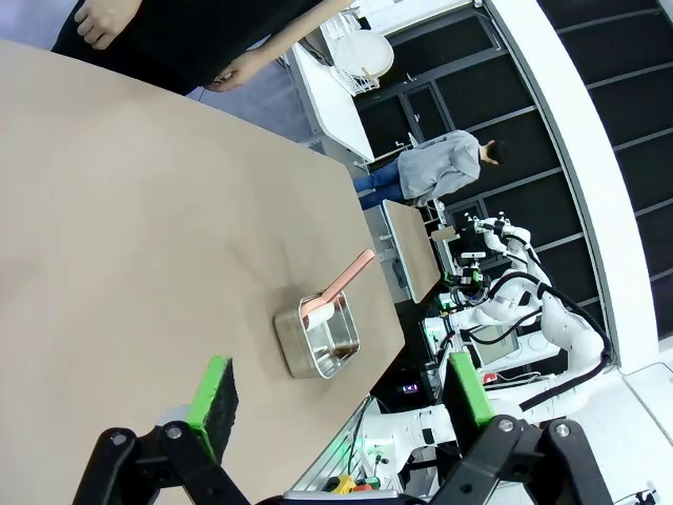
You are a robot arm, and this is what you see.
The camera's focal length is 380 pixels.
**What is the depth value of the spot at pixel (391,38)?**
169.1 inches

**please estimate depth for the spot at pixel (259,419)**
18.1 inches

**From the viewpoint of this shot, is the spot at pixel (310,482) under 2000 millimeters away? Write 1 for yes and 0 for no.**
1

